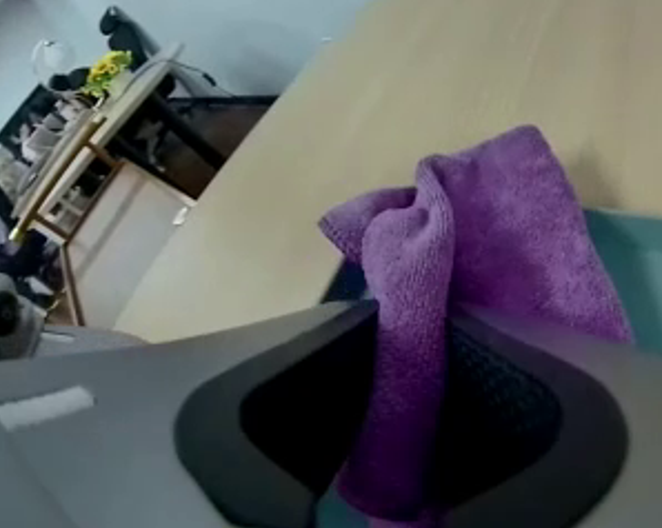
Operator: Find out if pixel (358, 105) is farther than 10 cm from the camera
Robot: yes
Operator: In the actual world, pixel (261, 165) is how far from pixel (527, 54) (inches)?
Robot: 8.3 in
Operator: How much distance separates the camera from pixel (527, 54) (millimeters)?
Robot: 148 mm
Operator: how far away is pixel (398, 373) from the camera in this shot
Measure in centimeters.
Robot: 10.9 cm
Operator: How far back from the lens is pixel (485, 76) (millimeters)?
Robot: 162 mm
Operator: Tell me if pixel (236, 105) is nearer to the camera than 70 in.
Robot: no
